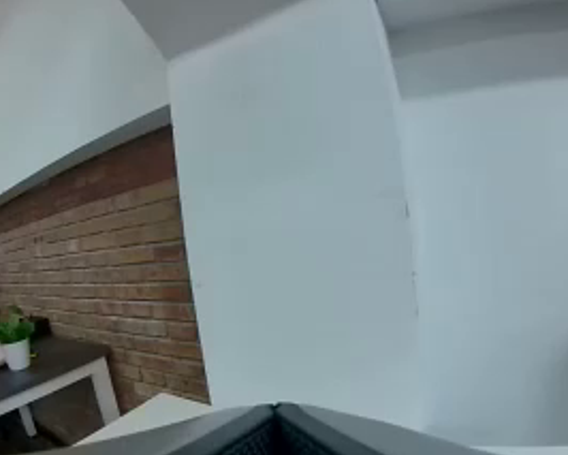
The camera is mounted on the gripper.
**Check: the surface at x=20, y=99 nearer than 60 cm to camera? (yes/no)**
No

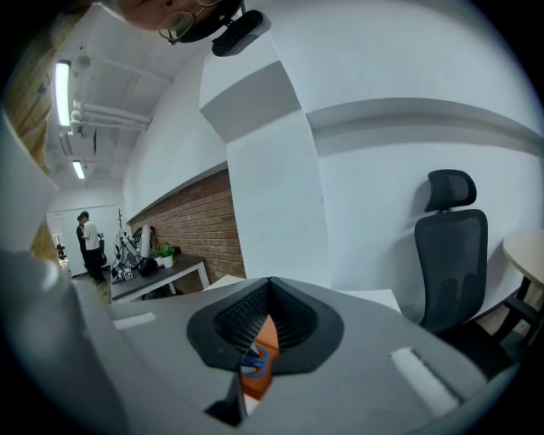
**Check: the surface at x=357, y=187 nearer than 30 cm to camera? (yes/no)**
No

